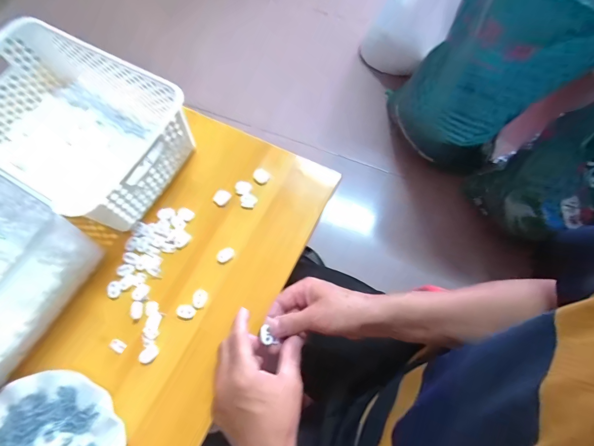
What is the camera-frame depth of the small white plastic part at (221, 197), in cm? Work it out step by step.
Opposite edges: (226, 190), (216, 205)
True span across the line of sight: about 2.6 cm
Span in the image = sqrt((226 - 216)^2 + (205 - 190)^2) = 18 px
Focal length: about 330 px
Depth = focal length * true span / span in the image = 330 * 2.6 / 18 = 47.7 cm
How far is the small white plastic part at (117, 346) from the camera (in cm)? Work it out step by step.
Opposite edges: (111, 341), (124, 350)
True span across the line of sight: about 2.1 cm
Span in the image = sqrt((124 - 111)^2 + (350 - 341)^2) = 16 px
Depth = focal length * true span / span in the image = 330 * 2.1 / 16 = 43.3 cm
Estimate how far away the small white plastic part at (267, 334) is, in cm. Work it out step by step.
Opposite edges: (263, 324), (275, 344)
True span across the line of sight: about 2.8 cm
Span in the image = sqrt((275 - 263)^2 + (344 - 324)^2) = 23 px
Depth = focal length * true span / span in the image = 330 * 2.8 / 23 = 40.2 cm
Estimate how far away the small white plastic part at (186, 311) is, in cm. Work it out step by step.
Opposite edges: (175, 311), (196, 311)
True span across the line of sight: about 2.7 cm
Span in the image = 196 - 175 = 21 px
Depth = focal length * true span / span in the image = 330 * 2.7 / 21 = 42.4 cm
